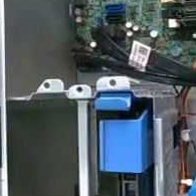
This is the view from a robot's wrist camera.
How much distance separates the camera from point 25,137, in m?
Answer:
approximately 0.27 m
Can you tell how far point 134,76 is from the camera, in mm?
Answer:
approximately 284 mm
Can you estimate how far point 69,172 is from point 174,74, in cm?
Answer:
approximately 13 cm
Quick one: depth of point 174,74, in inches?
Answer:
approximately 11 in
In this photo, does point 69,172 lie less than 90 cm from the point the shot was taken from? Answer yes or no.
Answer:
yes
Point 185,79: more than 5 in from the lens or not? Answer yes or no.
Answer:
yes
